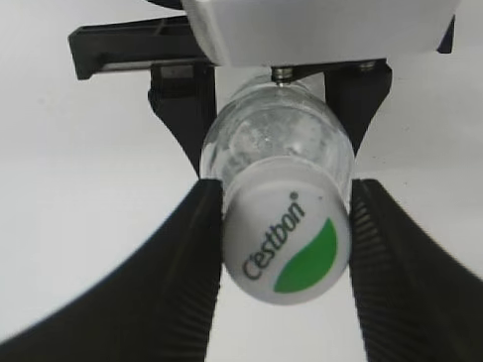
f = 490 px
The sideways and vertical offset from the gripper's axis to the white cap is 1 millimeter left and 2 millimeters down.
